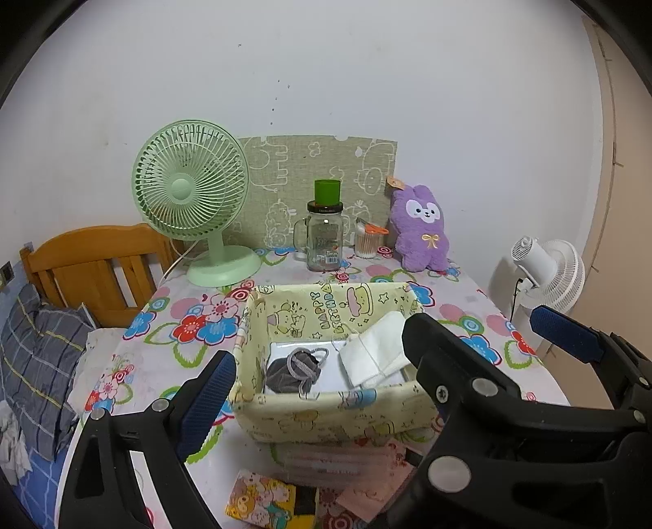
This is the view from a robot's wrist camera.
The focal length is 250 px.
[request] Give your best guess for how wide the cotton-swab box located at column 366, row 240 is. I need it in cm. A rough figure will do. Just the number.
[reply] 7
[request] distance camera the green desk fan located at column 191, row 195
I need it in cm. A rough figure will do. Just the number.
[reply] 33
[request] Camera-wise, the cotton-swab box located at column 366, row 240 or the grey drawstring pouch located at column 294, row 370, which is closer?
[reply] grey drawstring pouch
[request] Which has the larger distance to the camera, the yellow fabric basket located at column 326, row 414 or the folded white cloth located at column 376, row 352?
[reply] folded white cloth
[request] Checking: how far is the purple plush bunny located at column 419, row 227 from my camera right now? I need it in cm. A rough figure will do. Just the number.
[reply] 52
